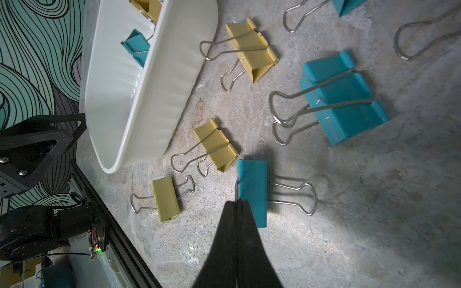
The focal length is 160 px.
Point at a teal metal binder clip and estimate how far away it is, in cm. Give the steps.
Position in the image: (252, 181)
Opposite edges: (236, 192), (316, 197)
Size in the image = √((316 - 236)² + (197 - 192)²) = 80 px
True size ≈ 6.1 cm
Depth = focal length × true size / size in the image = 160 × 6.1 / 80 = 12.2 cm
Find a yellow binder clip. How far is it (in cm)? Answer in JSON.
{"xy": [213, 140], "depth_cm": 16.6}
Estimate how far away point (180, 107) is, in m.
0.19
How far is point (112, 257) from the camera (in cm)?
34.6
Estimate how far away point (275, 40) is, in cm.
14.1
